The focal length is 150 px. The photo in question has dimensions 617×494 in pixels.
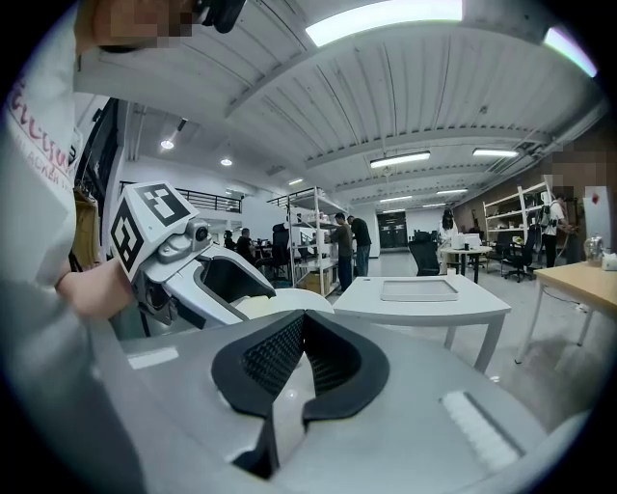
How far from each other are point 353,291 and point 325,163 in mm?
2656

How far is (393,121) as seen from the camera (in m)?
1.637

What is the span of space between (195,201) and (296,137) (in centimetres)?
589.4

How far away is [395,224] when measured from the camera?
5.011 meters

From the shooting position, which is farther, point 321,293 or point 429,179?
point 429,179

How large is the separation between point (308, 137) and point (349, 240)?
1.956 metres

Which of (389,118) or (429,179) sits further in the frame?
(429,179)

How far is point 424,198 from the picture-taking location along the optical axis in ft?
14.835

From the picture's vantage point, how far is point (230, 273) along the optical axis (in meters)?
0.186

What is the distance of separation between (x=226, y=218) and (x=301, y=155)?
592.3 centimetres

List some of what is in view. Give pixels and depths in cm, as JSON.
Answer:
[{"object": "white counter", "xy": [424, 307], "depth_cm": 46.2}]

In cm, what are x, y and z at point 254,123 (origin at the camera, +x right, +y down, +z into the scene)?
(-77.2, -172.2, 164.8)

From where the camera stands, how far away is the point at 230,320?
0.373 feet

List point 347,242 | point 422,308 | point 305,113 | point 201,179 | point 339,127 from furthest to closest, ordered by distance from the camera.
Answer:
point 201,179 → point 347,242 → point 339,127 → point 305,113 → point 422,308

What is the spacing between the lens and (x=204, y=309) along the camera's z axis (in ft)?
0.351

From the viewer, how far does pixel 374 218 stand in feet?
16.538

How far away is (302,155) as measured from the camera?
104.58 inches

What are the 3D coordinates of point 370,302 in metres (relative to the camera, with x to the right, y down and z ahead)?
(0.281, 0.264, 0.611)
